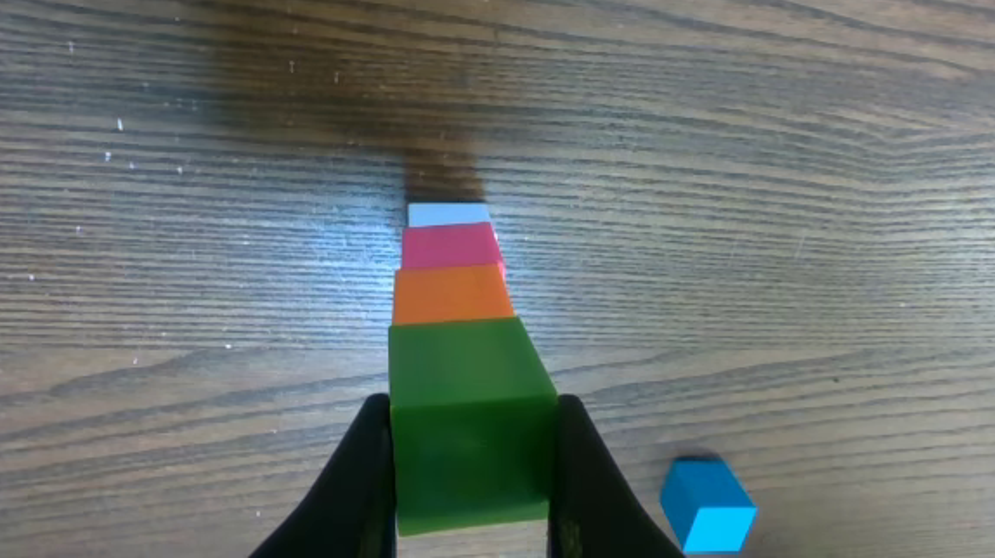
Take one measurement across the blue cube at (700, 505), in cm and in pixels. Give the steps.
Actual span: about 3.7 cm
Edge pixels: (663, 505), (754, 505)
Span in pixels = 754 - 663 = 91 px
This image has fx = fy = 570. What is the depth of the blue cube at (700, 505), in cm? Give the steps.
Depth = focal length * actual span / span in pixels = 570 * 3.7 / 91 = 23.2 cm
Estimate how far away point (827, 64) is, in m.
0.183
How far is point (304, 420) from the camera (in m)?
0.218
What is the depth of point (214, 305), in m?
0.194
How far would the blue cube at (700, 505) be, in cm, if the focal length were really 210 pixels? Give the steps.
Depth = focal length * actual span / span in pixels = 210 * 3.7 / 91 = 8.5 cm
